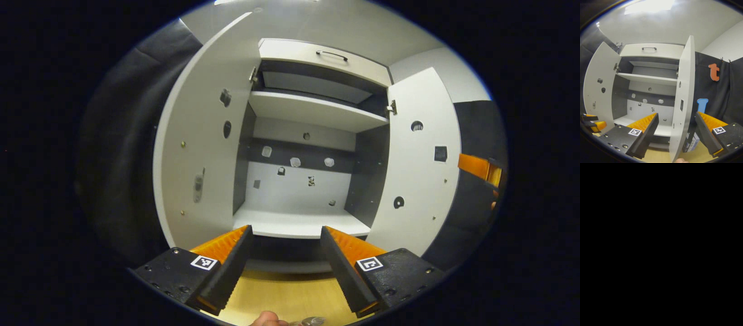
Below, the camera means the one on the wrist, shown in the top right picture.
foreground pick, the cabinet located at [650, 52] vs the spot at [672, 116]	cabinet located at [650, 52]
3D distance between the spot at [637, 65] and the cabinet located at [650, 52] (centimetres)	31.3
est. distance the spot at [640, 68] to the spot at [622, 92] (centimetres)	34.9
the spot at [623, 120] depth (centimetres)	53.5
